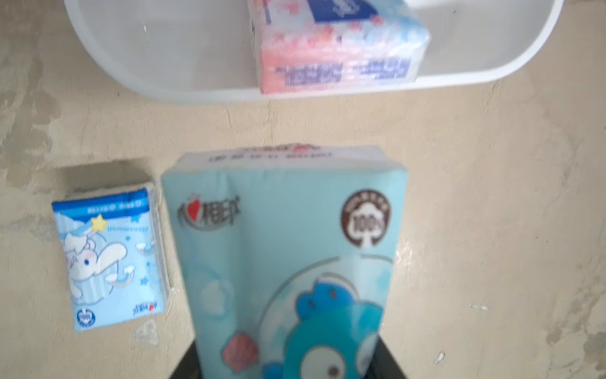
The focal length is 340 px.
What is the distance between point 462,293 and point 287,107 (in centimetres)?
19.3

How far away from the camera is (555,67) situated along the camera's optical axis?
0.249 m

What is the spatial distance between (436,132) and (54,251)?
0.867ft

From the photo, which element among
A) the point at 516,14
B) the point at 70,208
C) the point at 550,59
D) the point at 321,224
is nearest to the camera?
the point at 321,224

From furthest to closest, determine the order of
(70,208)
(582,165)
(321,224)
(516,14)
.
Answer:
(582,165), (516,14), (70,208), (321,224)

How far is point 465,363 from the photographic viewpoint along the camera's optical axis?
29.3 cm

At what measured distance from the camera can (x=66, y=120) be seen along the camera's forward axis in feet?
0.636

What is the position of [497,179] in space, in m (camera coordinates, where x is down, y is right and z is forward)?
(-0.009, 0.146, 0.260)

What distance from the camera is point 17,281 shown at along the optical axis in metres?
0.210

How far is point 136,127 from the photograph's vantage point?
20.3 cm

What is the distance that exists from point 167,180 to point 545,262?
31.6 centimetres

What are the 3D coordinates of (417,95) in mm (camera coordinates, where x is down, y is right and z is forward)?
(-62, 79, 233)

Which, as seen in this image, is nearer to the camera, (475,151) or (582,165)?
(475,151)

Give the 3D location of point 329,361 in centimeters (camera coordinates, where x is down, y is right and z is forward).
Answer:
(3.3, 0.5, 7.5)

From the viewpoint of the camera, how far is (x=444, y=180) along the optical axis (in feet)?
0.825

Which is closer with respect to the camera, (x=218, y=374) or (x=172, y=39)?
(x=218, y=374)

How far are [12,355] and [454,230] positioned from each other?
0.311 metres

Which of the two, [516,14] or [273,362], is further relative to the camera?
[516,14]

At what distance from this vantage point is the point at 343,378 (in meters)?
0.076

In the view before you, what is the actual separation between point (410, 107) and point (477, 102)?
0.170 feet

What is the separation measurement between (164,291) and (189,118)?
0.334 feet

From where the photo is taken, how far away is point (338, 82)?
15.0 cm

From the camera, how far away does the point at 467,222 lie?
0.864 feet
